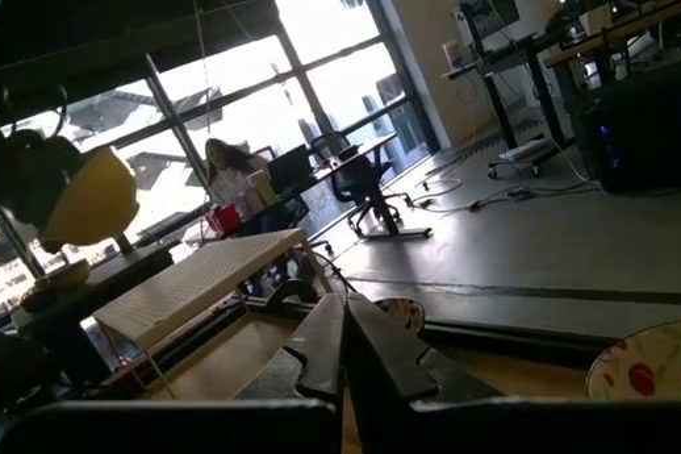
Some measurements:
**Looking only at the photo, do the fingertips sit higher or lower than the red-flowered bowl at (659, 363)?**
Higher.

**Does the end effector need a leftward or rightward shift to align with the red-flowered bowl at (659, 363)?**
Right.

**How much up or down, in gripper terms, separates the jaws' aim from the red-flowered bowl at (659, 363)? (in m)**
0.105m down.

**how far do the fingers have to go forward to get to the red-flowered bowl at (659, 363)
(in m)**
0.116m.

